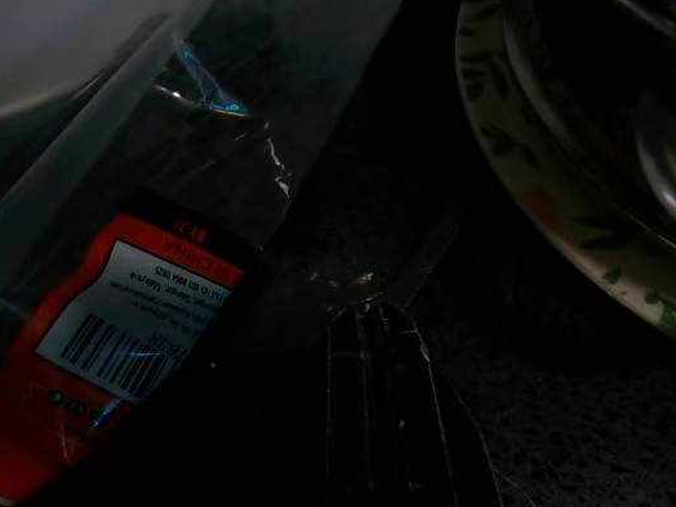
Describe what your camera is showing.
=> It is a dim close-up of a dark speckled surface with clear plastic packaging bearing a red-orange barcode label on the left, a leaf-patterned dish holding something shiny on the right, and a dark gripper finger at the bottom.
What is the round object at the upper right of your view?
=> It looks like a pale plate or dish with a leaf pattern around its rim.
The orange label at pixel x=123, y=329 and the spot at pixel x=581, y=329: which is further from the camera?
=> the spot at pixel x=581, y=329
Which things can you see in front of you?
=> I can see clear plastic packaging, a red-orange label with a barcode, a leaf-patterned dish with shiny metal in it, and a dark speckled surface.
